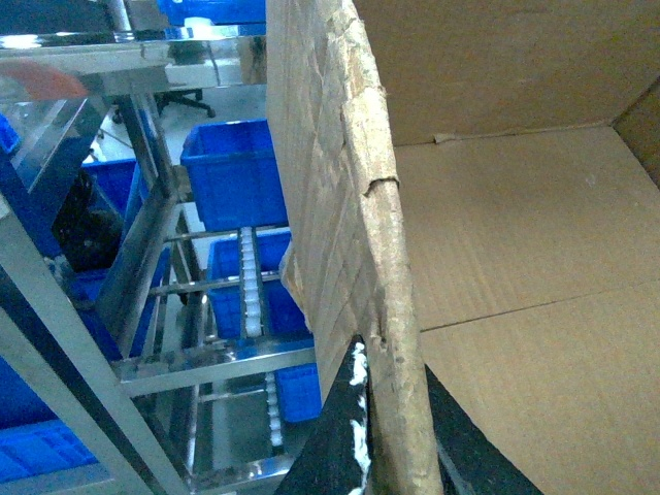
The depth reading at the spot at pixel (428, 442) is 0.065 m.
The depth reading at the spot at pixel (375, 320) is 0.077 m.
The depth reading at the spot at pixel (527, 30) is 0.256 m.
